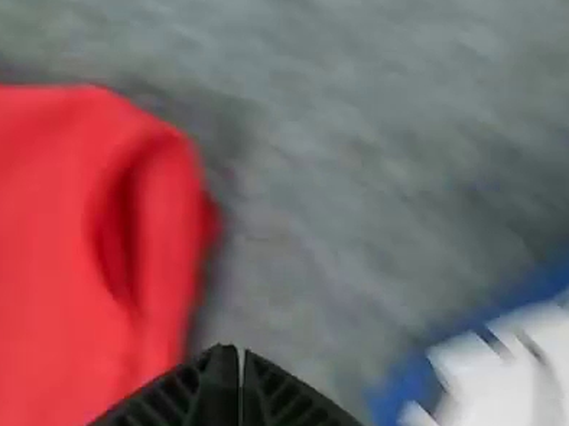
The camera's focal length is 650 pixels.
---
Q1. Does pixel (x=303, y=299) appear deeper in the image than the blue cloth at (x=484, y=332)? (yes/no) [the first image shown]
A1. yes

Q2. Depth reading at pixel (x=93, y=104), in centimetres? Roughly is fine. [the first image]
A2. 27 centimeters

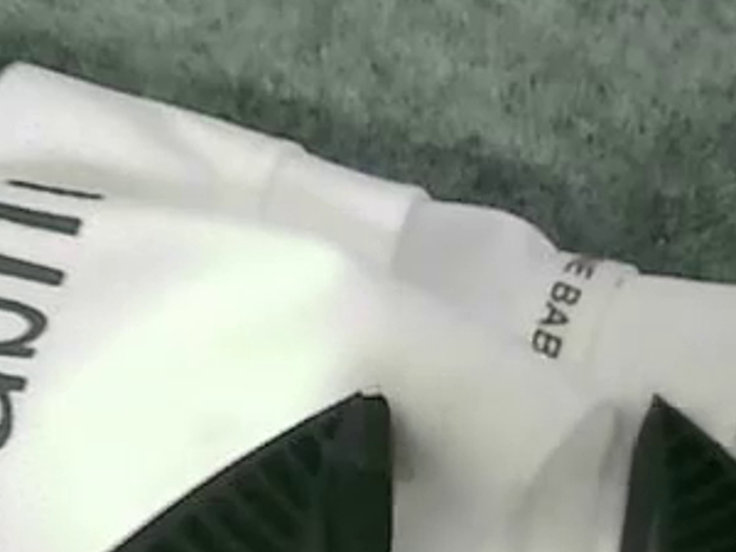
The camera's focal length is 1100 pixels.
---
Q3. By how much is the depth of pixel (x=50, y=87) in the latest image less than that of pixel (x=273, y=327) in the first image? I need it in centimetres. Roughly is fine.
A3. 12 centimeters

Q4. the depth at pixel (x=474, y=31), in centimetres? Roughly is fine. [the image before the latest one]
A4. 29 centimeters

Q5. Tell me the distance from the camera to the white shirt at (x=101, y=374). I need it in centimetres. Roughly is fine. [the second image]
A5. 13 centimeters

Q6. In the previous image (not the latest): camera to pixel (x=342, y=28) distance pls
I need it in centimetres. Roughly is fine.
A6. 29 centimeters

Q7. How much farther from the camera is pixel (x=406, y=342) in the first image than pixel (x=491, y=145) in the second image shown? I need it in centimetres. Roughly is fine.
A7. 12 centimeters

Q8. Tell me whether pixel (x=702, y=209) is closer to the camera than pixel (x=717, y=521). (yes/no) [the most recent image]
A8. no

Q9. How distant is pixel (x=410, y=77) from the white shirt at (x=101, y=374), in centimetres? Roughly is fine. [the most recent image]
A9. 6 centimeters

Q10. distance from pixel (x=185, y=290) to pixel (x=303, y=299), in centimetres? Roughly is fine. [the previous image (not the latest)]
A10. 5 centimeters

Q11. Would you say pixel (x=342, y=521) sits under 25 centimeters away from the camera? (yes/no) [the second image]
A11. yes

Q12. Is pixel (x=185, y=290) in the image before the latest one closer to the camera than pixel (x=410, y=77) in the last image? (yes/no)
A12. no

